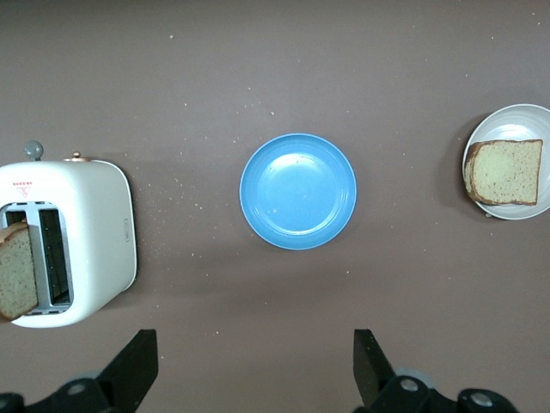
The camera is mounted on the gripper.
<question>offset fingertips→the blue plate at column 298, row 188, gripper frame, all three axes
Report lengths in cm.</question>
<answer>Right by 4.6 centimeters / up by 6.2 centimeters / forward by 42.5 centimeters.</answer>
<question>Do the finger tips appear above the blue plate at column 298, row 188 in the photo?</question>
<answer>No.</answer>
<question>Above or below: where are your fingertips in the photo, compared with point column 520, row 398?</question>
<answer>Above.</answer>
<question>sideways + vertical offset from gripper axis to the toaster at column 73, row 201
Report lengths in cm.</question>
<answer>Left by 25.2 centimeters / up by 5.0 centimeters.</answer>
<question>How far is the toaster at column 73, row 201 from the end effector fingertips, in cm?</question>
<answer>Approx. 36.9 centimeters.</answer>
